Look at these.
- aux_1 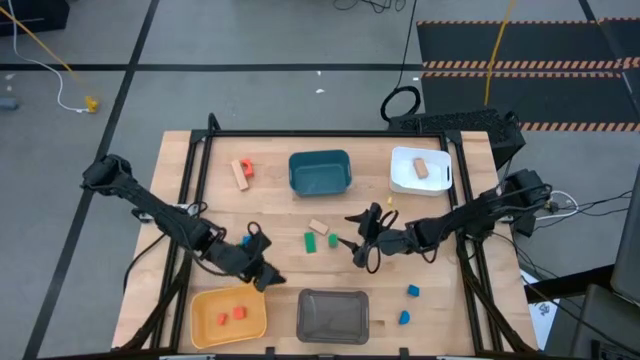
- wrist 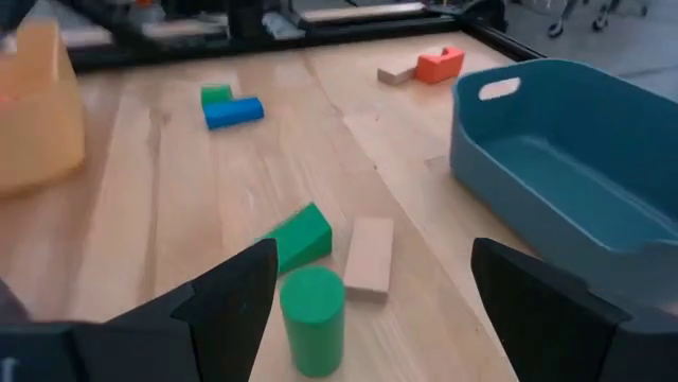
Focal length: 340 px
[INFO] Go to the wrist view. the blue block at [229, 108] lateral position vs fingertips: Left by 5.0 inches
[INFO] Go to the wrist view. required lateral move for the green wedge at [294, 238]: Left
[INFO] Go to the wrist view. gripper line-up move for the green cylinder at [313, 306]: Left by 0.9 inches / down by 1.7 inches
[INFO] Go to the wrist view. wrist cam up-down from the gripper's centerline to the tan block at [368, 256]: Down by 2.4 inches
